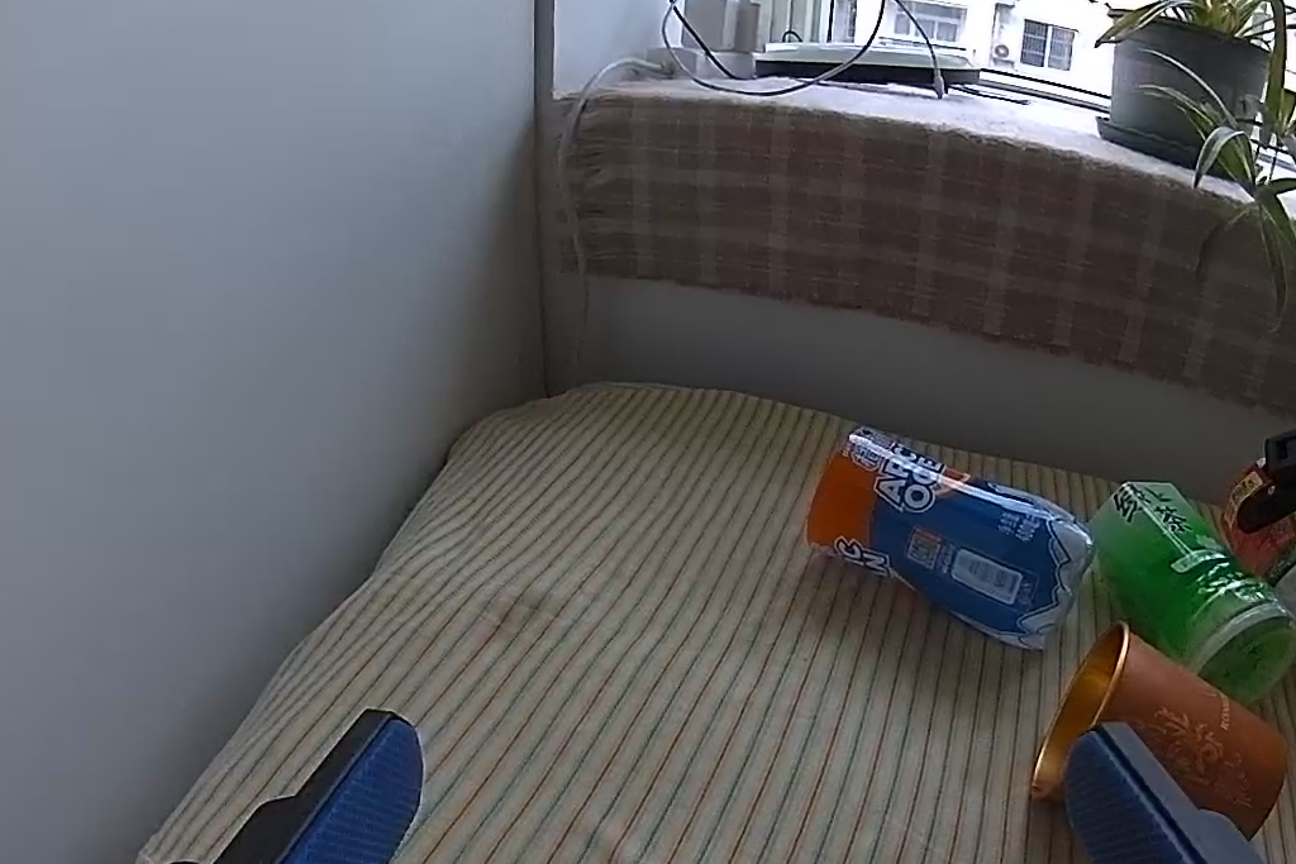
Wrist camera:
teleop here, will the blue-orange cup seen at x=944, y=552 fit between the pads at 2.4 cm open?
nope

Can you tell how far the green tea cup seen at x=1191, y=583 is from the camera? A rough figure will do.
30 cm

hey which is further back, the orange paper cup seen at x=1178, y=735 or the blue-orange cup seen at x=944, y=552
the blue-orange cup

